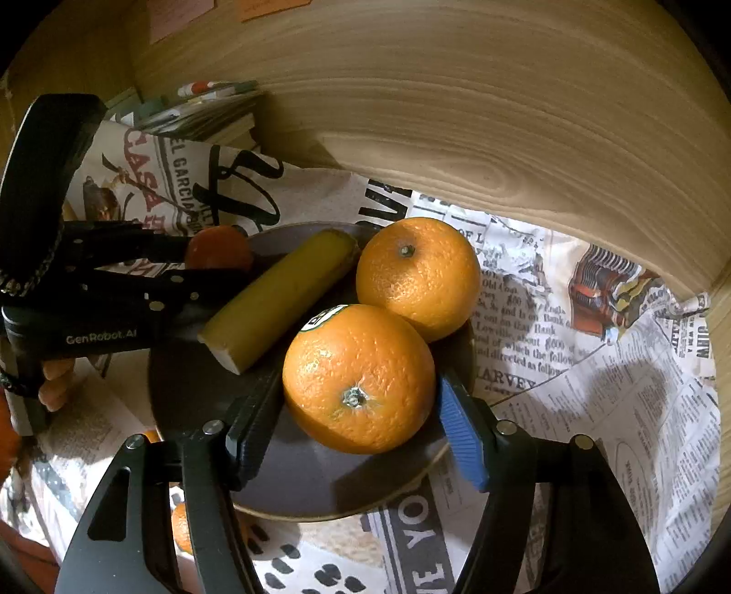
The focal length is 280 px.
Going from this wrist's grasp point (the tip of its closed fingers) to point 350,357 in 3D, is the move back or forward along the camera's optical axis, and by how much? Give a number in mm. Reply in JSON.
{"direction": "back", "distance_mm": 32}

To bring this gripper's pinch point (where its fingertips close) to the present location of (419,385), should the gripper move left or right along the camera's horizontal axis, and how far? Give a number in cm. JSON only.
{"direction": "right", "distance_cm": 2.1}

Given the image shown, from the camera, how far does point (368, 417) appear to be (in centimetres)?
9.3

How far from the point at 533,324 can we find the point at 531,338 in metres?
0.014

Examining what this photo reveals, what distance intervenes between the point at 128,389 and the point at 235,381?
0.329ft

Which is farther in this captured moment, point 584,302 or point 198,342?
point 584,302

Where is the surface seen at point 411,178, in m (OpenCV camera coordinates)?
(0.048, -0.112, 0.233)

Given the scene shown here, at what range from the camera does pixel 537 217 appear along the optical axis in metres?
0.199

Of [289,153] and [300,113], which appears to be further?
[289,153]

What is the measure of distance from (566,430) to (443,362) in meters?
0.093

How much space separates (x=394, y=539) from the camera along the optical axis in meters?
0.099

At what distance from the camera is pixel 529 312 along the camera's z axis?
0.185 meters

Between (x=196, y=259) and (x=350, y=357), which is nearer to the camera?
(x=350, y=357)

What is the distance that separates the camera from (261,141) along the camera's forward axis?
0.873ft

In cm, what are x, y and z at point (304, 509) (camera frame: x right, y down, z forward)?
(-2.3, 8.9, 9.7)

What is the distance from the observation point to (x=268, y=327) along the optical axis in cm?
14.3

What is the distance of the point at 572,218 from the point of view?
18.0 cm

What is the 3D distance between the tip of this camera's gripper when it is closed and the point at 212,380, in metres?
0.090

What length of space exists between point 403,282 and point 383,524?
4.62 inches

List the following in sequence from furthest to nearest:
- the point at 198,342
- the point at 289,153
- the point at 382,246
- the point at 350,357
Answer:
the point at 289,153
the point at 198,342
the point at 382,246
the point at 350,357

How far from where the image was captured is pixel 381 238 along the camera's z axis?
5.52 inches

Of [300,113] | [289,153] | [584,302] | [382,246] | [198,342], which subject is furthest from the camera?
[289,153]

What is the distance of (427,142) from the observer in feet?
0.659

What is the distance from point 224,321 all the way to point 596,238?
289mm

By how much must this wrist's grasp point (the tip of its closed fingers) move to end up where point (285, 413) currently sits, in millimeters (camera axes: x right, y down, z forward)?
(-39, 22, 9)

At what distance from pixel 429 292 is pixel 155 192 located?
259 mm

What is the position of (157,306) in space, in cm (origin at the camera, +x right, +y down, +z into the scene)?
(-8.5, 0.1, 9.8)
